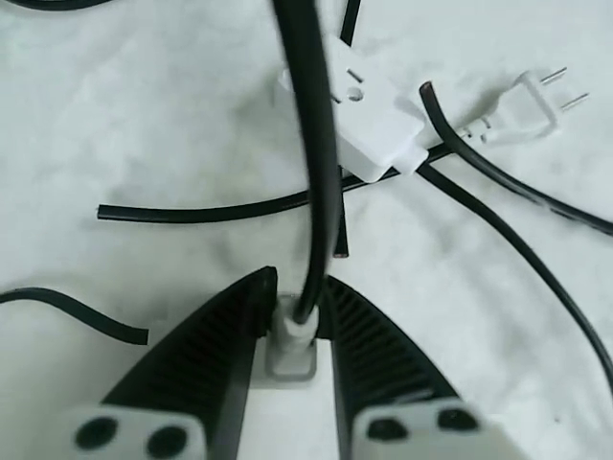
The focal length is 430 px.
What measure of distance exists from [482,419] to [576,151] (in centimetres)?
13.0

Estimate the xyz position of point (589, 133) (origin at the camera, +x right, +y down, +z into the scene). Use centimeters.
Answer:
(11.0, -3.5, 16.7)

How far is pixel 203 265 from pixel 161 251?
17 mm

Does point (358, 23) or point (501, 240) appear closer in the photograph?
point (501, 240)

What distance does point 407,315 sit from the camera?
154mm

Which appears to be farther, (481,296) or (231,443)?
(481,296)

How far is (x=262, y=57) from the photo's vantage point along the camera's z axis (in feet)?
0.585

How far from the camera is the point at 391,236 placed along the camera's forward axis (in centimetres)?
16.1

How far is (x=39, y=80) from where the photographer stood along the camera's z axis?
0.179 m

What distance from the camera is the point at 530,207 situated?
16.1 centimetres

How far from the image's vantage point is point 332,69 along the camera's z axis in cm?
15.3

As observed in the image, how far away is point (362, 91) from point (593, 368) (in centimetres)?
12.4

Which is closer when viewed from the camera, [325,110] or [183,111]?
[325,110]

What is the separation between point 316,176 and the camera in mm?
70

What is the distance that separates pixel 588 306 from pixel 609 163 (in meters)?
0.055

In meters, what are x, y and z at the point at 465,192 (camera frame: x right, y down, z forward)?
(0.060, -0.012, 0.158)

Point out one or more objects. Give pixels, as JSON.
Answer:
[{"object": "black cord", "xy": [311, 144]}]

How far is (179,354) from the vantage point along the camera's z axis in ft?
0.317
